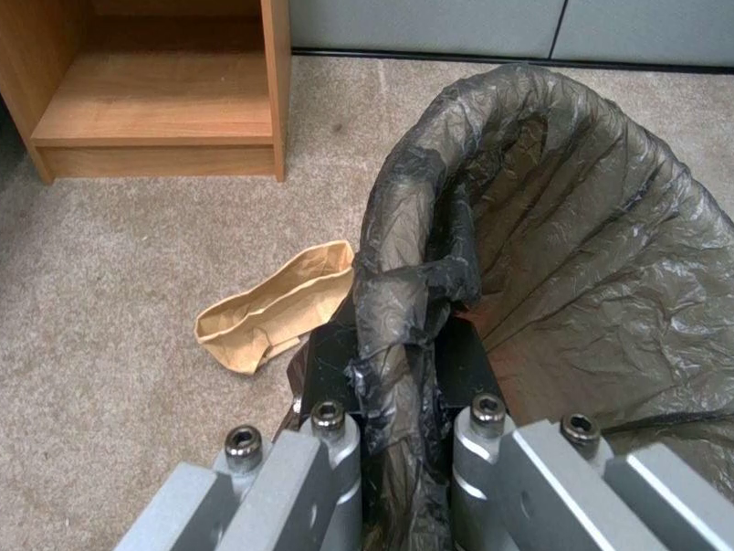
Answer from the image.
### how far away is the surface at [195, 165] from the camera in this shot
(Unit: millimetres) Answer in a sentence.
Measured from the camera, the surface at [195, 165] is 729 millimetres away.

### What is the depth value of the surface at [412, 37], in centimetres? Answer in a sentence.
Along the camera's viewing axis, the surface at [412, 37] is 94.4 centimetres out.

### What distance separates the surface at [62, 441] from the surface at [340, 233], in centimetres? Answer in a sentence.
Taking depth into account, the surface at [62, 441] and the surface at [340, 233] are 41.6 centimetres apart.

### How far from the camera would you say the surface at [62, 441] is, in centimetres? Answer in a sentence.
The camera sees the surface at [62, 441] at a depth of 50.0 centimetres.

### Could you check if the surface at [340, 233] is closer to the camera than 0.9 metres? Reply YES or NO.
YES

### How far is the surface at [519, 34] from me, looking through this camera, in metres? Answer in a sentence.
Seen from the camera, the surface at [519, 34] lies at a depth of 0.952 metres.

